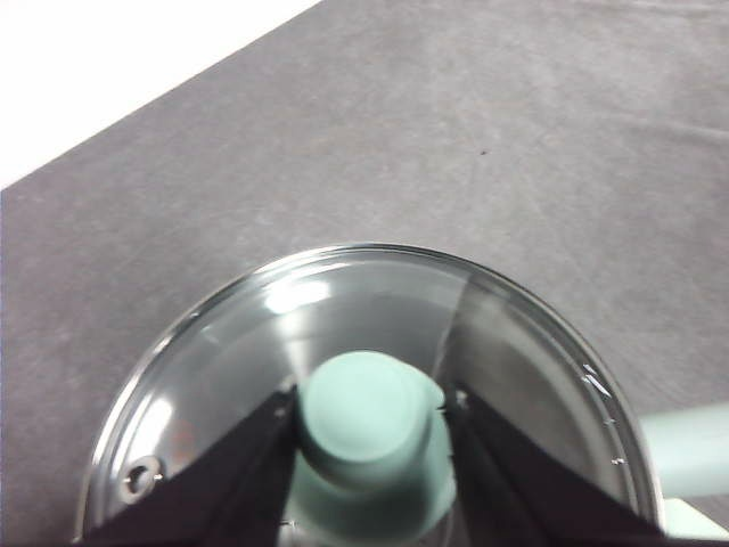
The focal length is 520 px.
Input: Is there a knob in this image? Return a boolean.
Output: true
